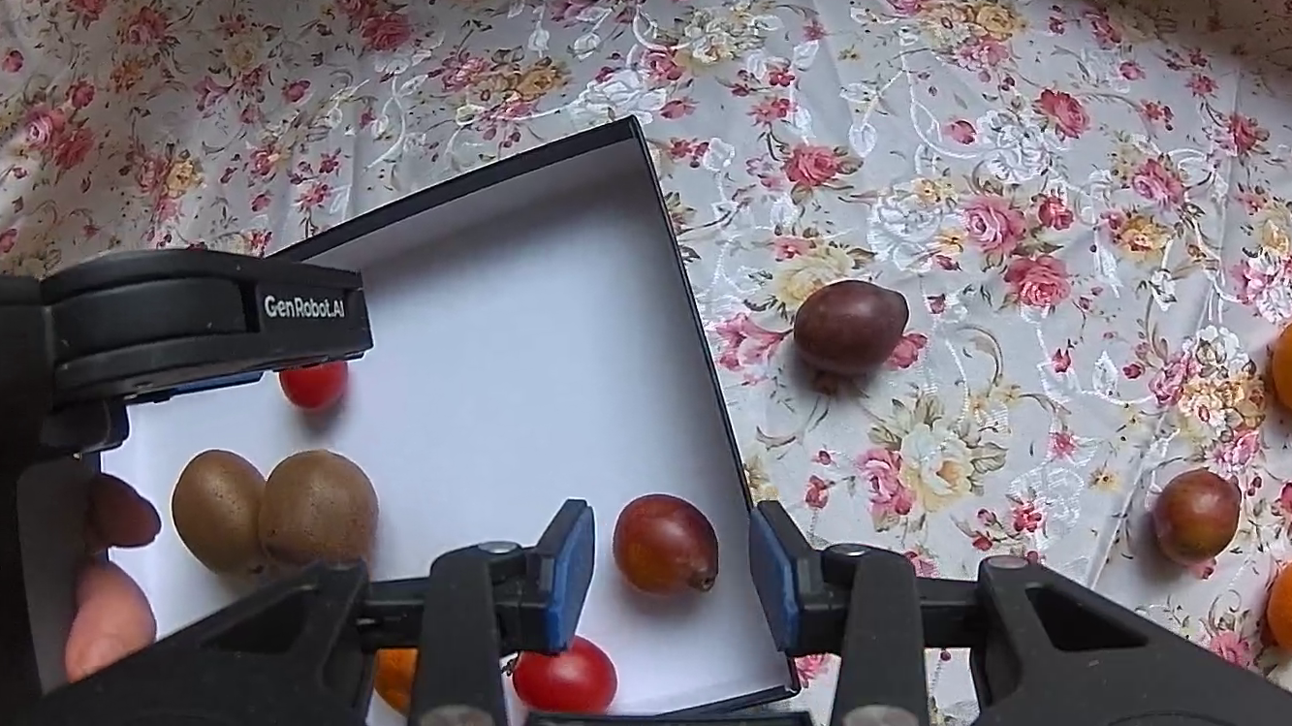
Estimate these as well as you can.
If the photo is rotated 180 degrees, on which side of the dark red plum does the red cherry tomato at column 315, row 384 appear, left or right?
Right
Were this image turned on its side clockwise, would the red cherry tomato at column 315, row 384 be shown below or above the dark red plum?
Above
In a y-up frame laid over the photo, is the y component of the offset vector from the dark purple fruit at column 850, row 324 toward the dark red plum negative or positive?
Negative
